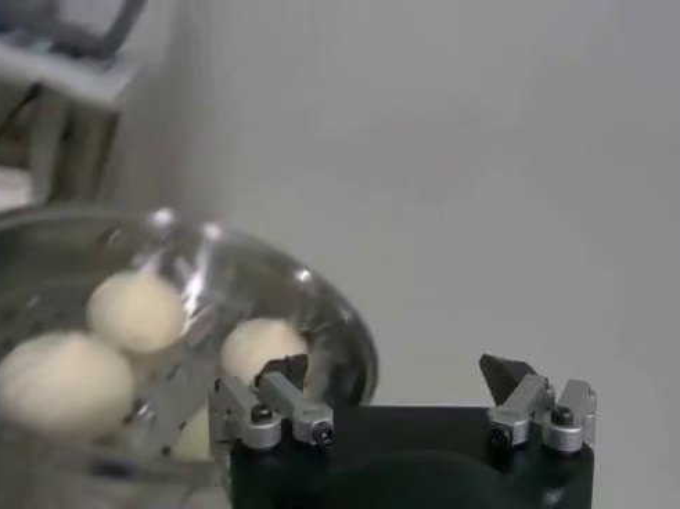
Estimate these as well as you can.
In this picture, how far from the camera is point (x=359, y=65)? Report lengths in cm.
The camera is 64.6 cm from point (x=359, y=65).
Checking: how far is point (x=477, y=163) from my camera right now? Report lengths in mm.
Estimated at 533 mm.
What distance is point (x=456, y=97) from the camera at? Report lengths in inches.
21.6 in.
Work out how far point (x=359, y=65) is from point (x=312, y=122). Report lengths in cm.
That's roughly 11.3 cm.
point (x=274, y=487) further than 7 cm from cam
yes
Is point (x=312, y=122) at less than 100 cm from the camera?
yes
